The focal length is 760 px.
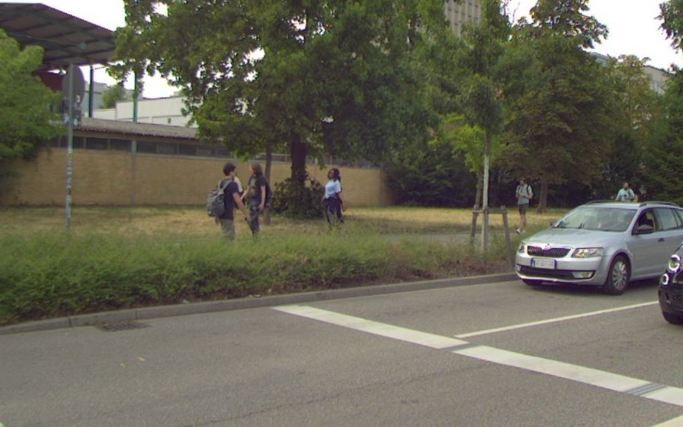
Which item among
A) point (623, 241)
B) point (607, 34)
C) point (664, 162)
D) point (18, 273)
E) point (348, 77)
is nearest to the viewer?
point (18, 273)

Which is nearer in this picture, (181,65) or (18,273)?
(18,273)

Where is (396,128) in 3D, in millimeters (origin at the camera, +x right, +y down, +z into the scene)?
(1458, -2134, 19800)

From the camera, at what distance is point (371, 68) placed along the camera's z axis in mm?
19481

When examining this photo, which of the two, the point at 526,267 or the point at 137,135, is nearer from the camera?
the point at 526,267

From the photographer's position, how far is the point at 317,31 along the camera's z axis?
18677 millimetres

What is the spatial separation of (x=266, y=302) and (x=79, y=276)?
2.50 meters

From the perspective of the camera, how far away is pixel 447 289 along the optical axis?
466 inches

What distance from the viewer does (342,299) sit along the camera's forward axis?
10.5 metres

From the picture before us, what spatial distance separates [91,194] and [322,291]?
68.7 feet

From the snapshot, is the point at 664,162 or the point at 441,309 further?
the point at 664,162

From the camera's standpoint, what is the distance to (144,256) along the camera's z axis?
9.73m

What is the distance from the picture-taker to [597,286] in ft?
40.7

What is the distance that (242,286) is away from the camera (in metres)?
10.4

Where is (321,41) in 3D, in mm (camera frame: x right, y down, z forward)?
(-497, -4174, 19079)

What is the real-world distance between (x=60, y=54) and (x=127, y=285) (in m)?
46.2

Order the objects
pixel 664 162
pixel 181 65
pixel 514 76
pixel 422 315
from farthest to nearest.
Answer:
pixel 664 162 > pixel 181 65 > pixel 514 76 > pixel 422 315

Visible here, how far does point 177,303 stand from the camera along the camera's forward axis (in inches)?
371

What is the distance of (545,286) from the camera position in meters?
12.4

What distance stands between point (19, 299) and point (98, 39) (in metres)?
43.4

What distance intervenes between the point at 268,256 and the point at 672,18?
4907 cm

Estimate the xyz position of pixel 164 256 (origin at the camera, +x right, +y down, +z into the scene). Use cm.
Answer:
(-224, 52, 980)

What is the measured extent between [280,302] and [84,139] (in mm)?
25269
